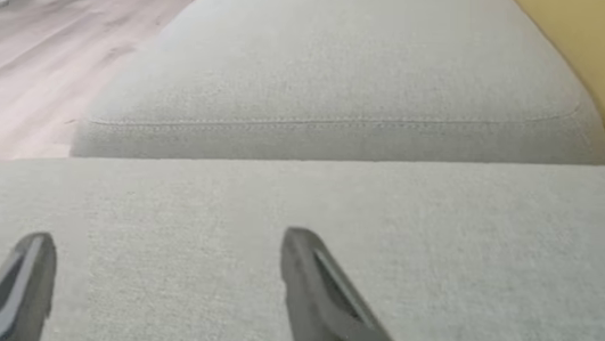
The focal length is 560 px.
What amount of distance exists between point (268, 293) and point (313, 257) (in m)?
0.178

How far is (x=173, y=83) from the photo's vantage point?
640mm

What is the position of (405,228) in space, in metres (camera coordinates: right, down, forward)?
(0.053, 0.032, 0.324)

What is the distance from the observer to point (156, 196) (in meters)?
0.369

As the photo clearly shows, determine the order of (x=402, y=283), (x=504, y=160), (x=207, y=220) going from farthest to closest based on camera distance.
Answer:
(x=504, y=160) > (x=207, y=220) > (x=402, y=283)

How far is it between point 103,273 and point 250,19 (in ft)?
1.908

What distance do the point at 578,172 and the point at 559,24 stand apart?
0.465m

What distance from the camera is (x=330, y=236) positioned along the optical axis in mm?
316

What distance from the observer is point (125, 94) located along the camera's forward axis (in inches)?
25.15

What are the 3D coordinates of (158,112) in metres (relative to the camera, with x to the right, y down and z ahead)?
(-0.157, -0.065, 0.607)

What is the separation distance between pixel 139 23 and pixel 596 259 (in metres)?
2.415

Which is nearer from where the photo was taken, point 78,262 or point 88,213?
point 78,262

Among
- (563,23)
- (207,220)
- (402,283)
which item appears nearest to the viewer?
(402,283)

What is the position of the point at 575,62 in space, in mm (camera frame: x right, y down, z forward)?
(300, -120, 727)

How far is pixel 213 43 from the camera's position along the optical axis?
72.6 cm

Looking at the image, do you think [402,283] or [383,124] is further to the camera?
[383,124]

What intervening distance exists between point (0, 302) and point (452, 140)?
52.6cm

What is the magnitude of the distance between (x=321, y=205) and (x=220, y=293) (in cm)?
10.3

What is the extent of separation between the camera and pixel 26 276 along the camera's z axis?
85 mm

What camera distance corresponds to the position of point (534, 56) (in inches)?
26.67

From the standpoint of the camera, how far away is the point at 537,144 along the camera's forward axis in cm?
57.4

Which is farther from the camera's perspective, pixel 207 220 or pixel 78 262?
pixel 207 220

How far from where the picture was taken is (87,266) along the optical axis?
11.39 inches
